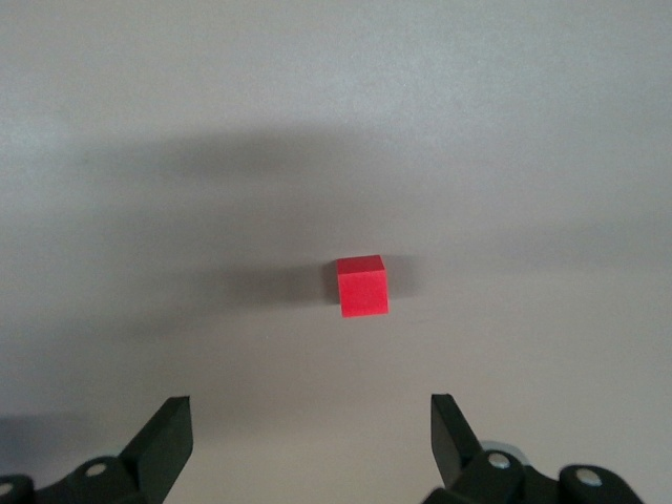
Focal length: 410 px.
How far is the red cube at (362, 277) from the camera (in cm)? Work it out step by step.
Real size ≈ 4.5 cm
Edges: (360, 257), (366, 315)
Size in pixels = sqrt((366 - 360)^2 + (315 - 257)^2) = 58 px
Depth = focal length * real size / size in pixels = 410 * 4.5 / 58 = 31.8 cm
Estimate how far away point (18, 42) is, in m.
0.273
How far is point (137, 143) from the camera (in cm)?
29.5
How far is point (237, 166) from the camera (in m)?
0.302
